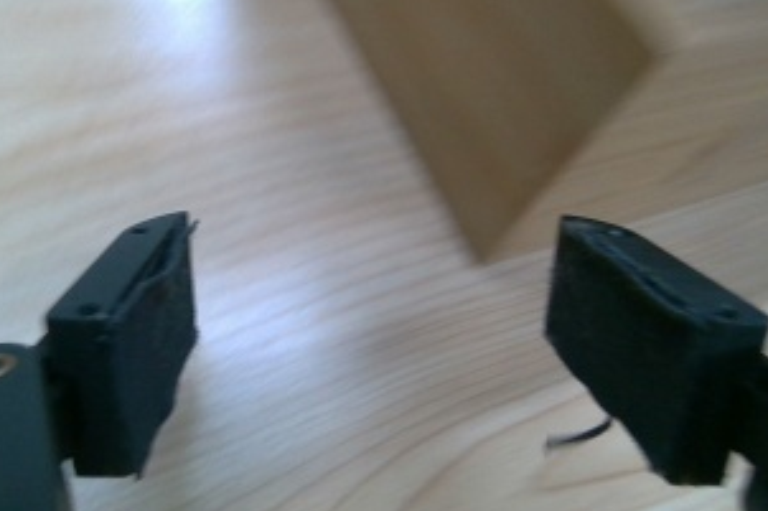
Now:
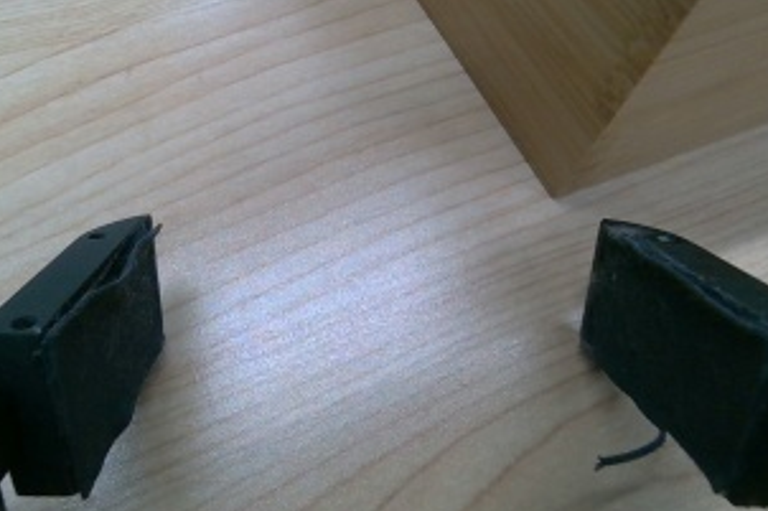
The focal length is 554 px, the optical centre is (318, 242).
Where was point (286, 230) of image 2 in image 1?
[266, 275]
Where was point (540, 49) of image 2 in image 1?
[477, 155]
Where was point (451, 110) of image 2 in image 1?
[402, 188]
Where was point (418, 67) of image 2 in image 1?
[378, 149]
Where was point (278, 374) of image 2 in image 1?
[256, 396]
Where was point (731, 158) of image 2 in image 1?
hidden
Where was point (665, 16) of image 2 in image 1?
[565, 154]
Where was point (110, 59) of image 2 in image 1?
[116, 110]
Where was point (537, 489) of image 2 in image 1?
[454, 495]
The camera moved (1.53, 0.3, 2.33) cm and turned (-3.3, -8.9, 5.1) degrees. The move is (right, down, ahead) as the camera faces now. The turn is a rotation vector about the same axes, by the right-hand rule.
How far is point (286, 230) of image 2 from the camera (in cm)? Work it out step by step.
In image 1: (266, 275)
Lens distortion: small
Corrected for the turn = (266, 275) rotated by (3.3, 8.9, -5.1) degrees = (354, 244)
Shift in x = 354 - 286 = 68 px
Pixels from centre = 354 - 318 = 36 px
Depth = (focal length · move right - pixels from centre · move ahead) / shift = (554 · 1.53 - 36 · 2.33) / 68 = (847.62 - 83.88) / 68 = 763.74 / 68 = 11.2 cm
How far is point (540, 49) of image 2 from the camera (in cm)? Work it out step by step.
In image 1: (477, 155)
Lens distortion: small
Corrected for the turn = (477, 155) rotated by (3.3, 8.9, -5.1) degrees = (567, 97)
Shift in y = 97 - 49 = 48 px
Pixels from centre = 97 - 242 = -145 px
Depth = (focal length · move down - pixels from centre · move ahead) / shift = (554 · 0.3 - (-145) · 2.33) / 48 = (166.2 - (-337.85)) / 48 = 504.05 / 48 = 10.5 cm
